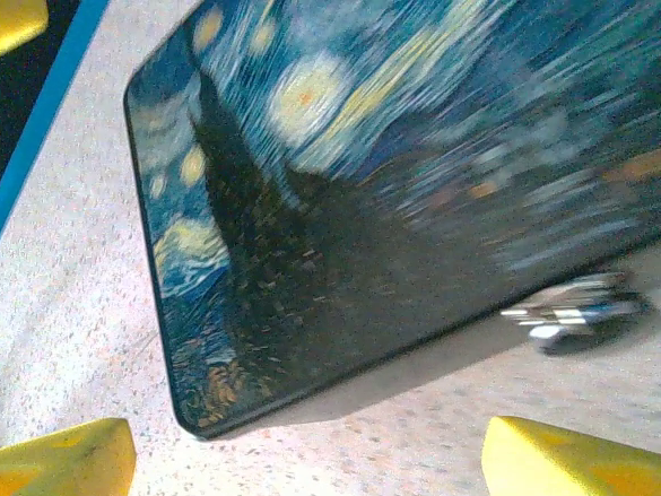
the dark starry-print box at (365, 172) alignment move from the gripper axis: right 1.7 cm, up 4.3 cm
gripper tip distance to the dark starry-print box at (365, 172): 7.4 cm
